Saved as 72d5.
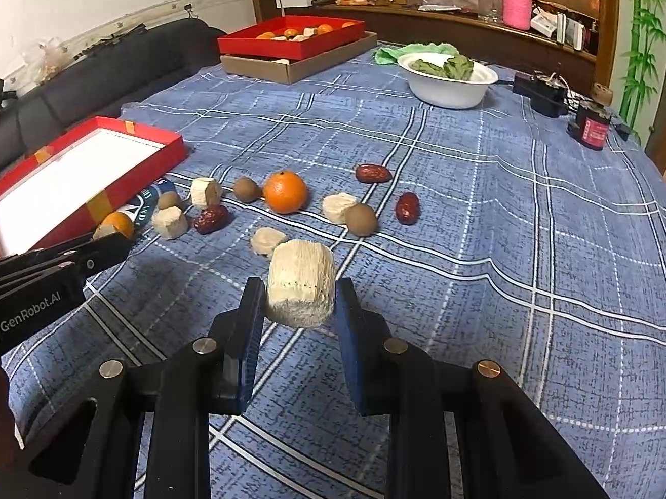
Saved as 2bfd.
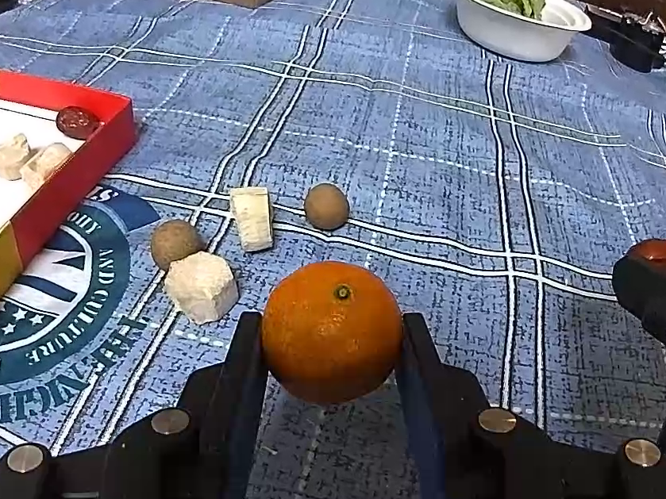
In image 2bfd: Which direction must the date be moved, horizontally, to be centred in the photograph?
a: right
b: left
b

